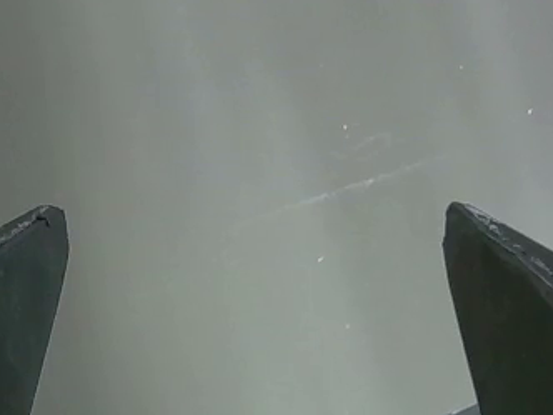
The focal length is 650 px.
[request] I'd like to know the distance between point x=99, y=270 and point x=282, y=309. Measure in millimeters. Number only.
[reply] 126
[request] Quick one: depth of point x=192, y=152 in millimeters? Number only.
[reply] 427
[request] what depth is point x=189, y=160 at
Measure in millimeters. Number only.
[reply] 426
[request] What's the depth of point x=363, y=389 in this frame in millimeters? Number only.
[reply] 477
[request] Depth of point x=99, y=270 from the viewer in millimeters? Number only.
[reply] 418
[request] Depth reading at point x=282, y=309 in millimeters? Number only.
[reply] 454
